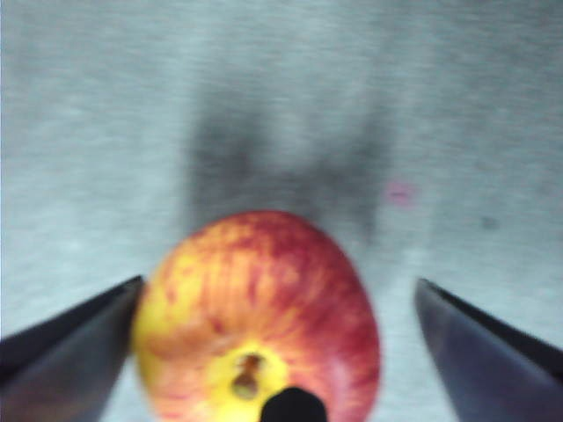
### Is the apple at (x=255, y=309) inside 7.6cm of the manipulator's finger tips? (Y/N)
Y

